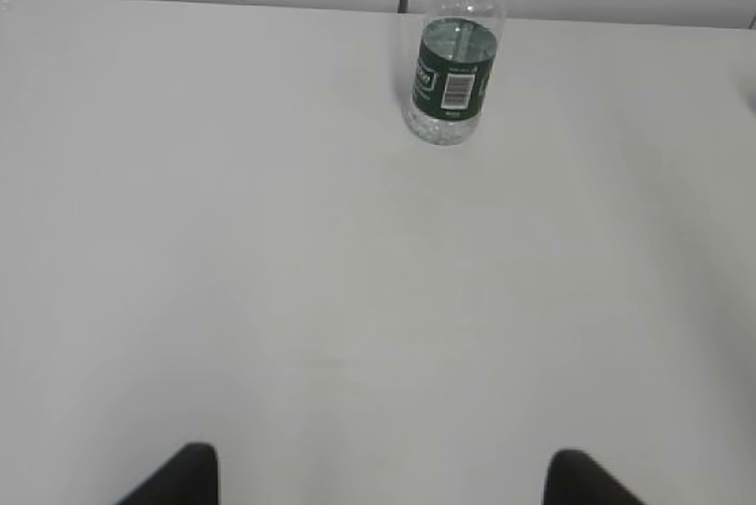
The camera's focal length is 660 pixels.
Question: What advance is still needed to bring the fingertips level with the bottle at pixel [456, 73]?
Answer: 422 mm

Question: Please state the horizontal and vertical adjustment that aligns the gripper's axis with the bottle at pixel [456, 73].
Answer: right: 55 mm; up: 52 mm

